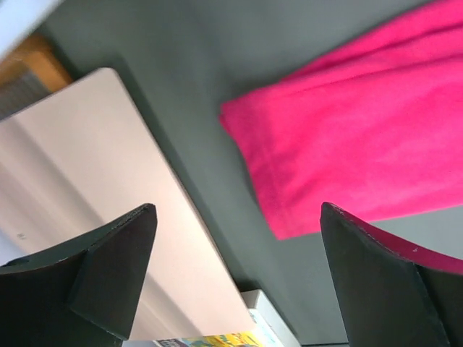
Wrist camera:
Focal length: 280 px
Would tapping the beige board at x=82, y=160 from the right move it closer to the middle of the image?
no

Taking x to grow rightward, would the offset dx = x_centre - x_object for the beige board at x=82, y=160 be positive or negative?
positive

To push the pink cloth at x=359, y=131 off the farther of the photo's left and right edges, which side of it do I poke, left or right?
right

